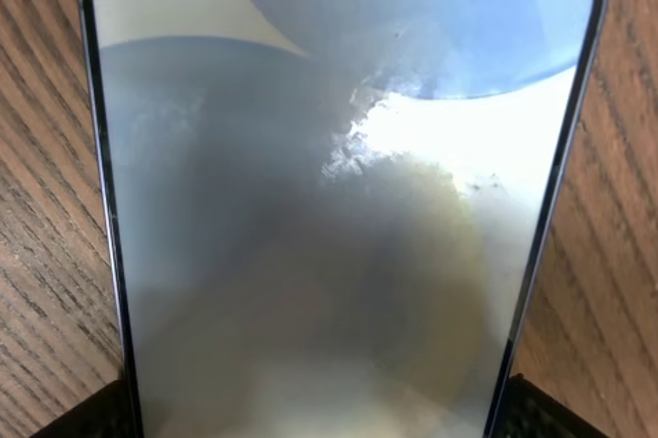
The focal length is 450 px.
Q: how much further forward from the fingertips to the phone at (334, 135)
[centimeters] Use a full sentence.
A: The phone at (334, 135) lies ahead of the gripper tips, along the gripper axis, by 0.6 cm.
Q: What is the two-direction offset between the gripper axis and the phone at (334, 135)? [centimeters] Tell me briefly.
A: You'd move 0.6 cm to the right and 5.6 cm up.
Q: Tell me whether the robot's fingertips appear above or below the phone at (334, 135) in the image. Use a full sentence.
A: The robot's fingertips appear below the phone at (334, 135) in the image.
